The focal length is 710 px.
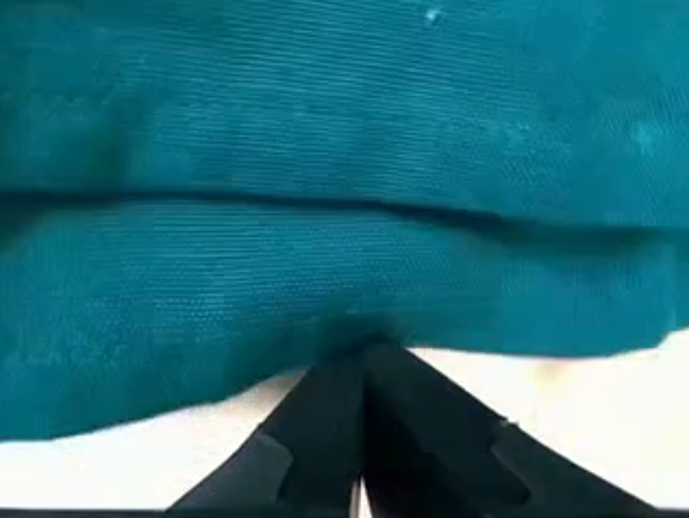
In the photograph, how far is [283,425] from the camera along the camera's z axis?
0.073 m

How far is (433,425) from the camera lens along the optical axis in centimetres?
7.5

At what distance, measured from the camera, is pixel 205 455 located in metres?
0.099

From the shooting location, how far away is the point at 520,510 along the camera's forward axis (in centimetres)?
5.8

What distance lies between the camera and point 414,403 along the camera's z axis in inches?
3.18

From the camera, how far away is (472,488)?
62mm
